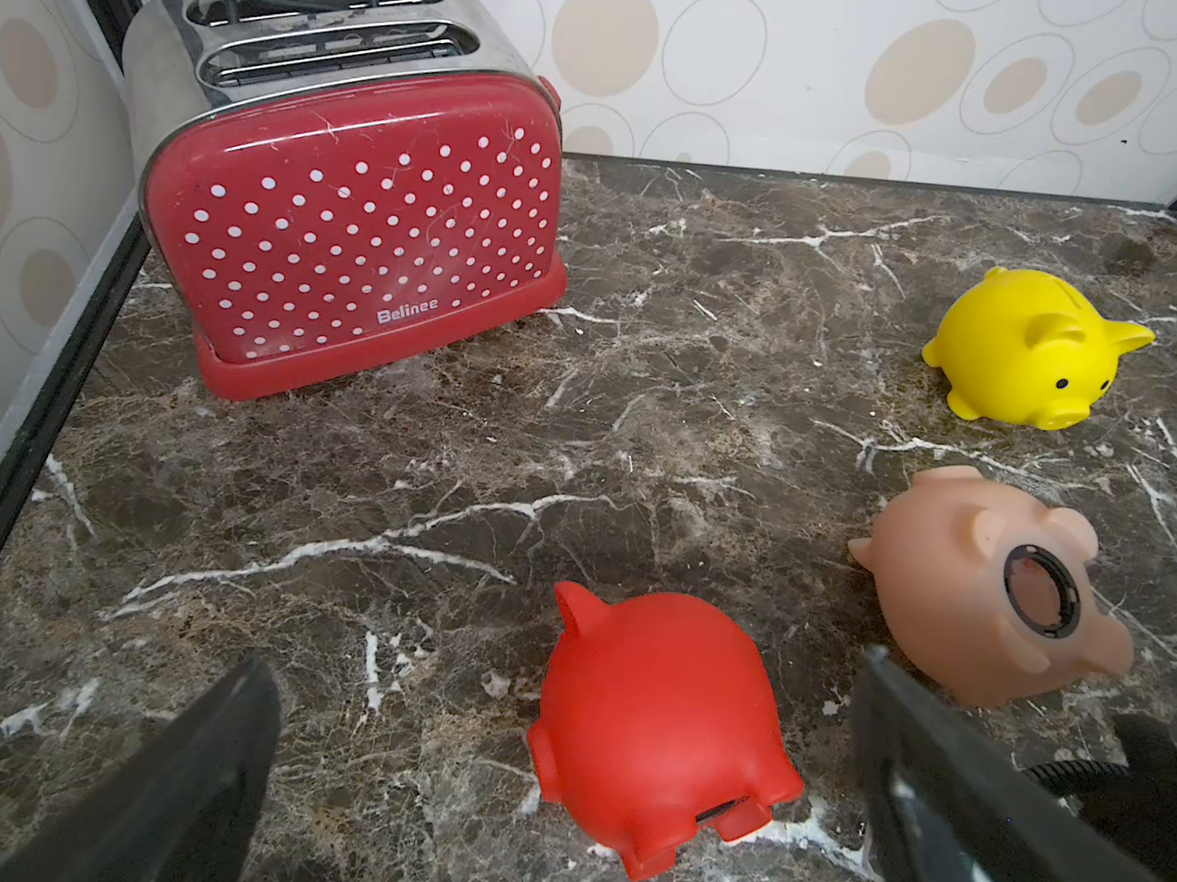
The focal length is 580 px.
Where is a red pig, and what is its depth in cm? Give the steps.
Position in the image: (655, 712)
Edge pixels: (531, 754), (768, 676)
Size in pixels = √((768 − 531)² + (754 − 676)²) = 250 px
Actual size ≈ 11.5 cm
Distance = focal length × actual size ÷ size in pixels = 580 × 11.5 ÷ 250 = 26.7 cm
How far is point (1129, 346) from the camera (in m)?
0.415
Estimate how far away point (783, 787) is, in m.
0.241
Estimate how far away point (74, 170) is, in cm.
48.8
